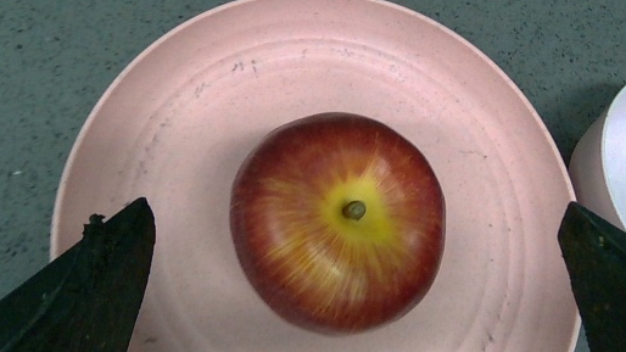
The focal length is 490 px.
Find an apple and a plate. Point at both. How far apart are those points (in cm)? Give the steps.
Apple: at (339, 208), depth ≈ 15.4 cm
Plate: at (261, 62), depth ≈ 24.4 cm
Difference across the image ≈ 6.7 cm
Depth difference = 24.4 - 15.4 = 9.0 cm
Total distance = √(difference across the image² + depth difference²) = √(6.7² + 9.0²) = 11.2 cm
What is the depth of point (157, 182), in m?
0.22
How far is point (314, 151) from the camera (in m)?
0.16
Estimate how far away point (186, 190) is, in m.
0.22
